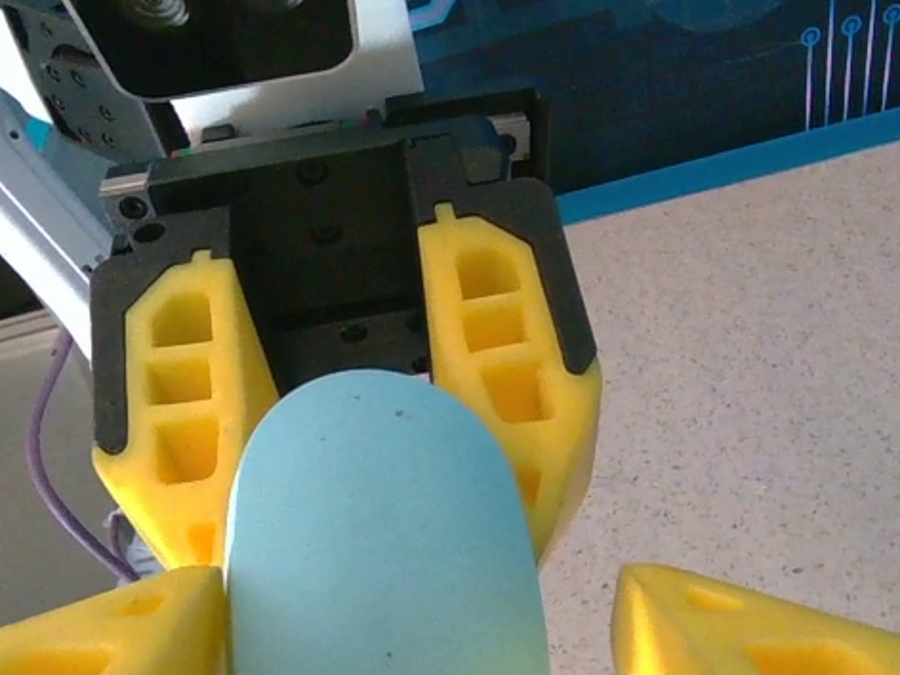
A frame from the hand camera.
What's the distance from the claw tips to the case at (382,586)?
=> 0.4 in.
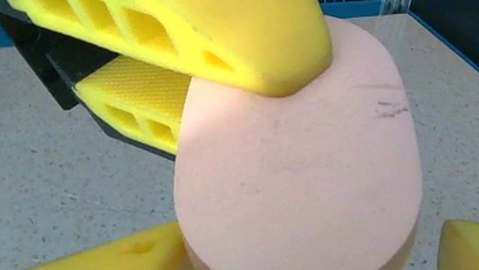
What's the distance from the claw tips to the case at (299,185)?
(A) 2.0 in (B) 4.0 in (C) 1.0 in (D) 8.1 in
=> C
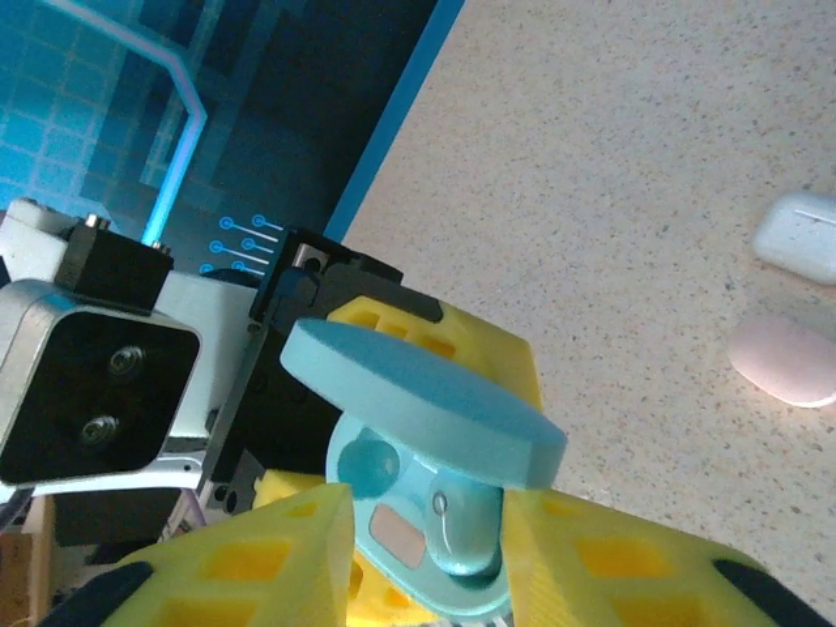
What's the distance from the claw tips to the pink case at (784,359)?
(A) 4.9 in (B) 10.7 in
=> B
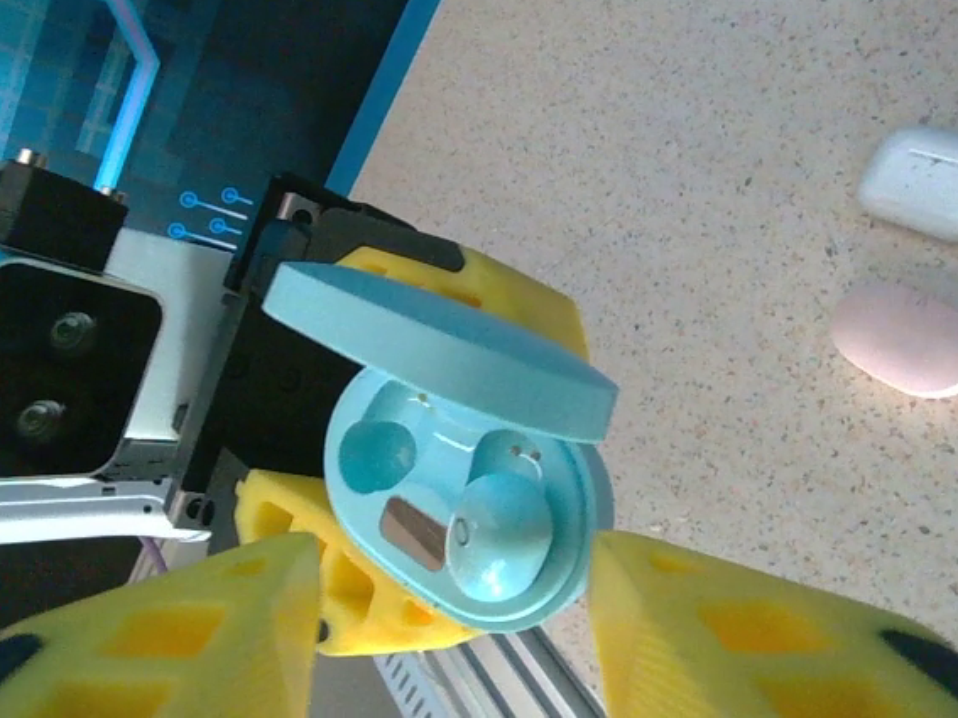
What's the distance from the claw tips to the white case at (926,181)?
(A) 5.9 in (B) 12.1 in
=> B
